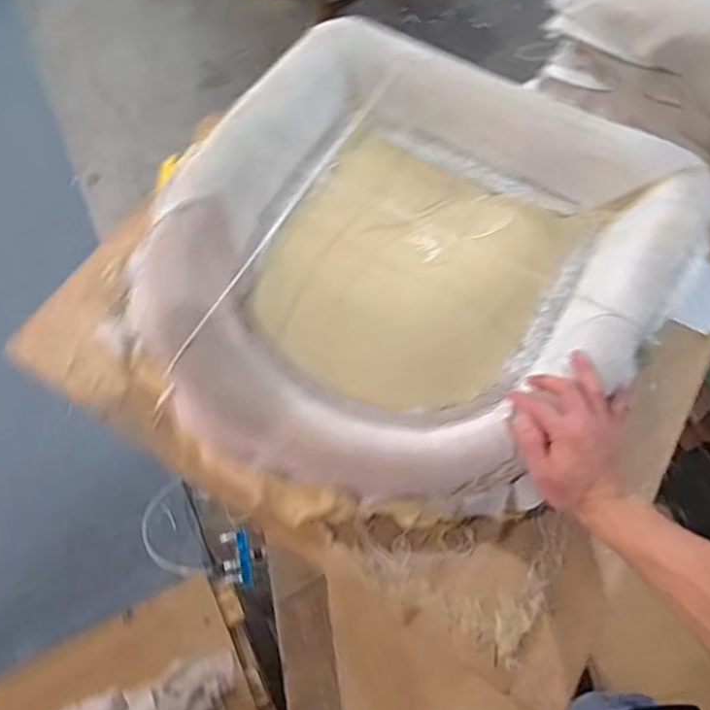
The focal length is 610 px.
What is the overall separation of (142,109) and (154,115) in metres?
0.045

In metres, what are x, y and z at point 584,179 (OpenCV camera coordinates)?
(0.304, -0.234, 0.799)

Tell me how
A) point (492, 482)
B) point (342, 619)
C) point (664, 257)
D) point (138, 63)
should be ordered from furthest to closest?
point (138, 63) > point (342, 619) > point (664, 257) > point (492, 482)

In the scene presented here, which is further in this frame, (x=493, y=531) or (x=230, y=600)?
(x=230, y=600)

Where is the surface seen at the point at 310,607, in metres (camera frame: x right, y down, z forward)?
(-0.093, 0.521, 1.290)

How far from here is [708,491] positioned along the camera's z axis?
156.7cm

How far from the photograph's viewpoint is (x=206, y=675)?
1.411 metres

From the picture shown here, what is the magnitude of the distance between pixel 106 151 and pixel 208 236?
1.565m

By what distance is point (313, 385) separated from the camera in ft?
2.278

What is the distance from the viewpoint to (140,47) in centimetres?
209.0

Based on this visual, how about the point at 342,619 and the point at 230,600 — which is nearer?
the point at 342,619

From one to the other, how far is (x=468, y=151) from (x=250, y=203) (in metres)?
0.324

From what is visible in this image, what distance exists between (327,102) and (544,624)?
0.698 meters

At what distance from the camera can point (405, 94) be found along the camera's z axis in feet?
2.806

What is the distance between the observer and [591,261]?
2.497 feet

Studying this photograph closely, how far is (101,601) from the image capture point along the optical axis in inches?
62.37

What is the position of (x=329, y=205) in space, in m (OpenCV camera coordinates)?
(-0.032, -0.186, 0.747)

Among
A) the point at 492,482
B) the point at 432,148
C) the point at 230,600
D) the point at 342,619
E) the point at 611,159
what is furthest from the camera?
the point at 230,600

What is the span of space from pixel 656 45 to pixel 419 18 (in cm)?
197.0

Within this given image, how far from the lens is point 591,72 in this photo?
1.019 meters

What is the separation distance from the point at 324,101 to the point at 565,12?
0.464 metres

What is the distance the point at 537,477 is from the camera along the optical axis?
0.584 meters

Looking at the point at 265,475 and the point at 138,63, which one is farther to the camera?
the point at 138,63
